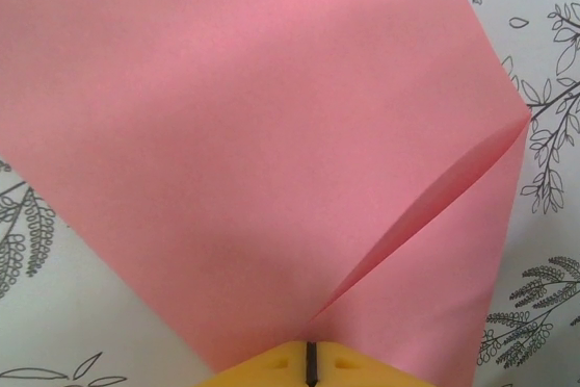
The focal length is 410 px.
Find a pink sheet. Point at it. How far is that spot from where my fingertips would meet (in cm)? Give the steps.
Where the fingertips would meet: pixel (311, 362), depth ~ 9.4 cm
Pink sheet: pixel (245, 130), depth ~ 8.4 cm
Ahead = object depth - fingertip depth = 8.4 - 9.4 = -1.0 cm
Right of the fingertips ~ -1.4 cm
Down from the fingertips ~ -5.2 cm
Distance = sqrt(ahead**2 + right**2 + down**2) = sqrt((-1.0)**2 + (-1.4)**2 + (-5.2)**2) = 5.5 cm
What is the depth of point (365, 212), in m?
0.094
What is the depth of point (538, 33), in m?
0.101
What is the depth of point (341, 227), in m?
0.093
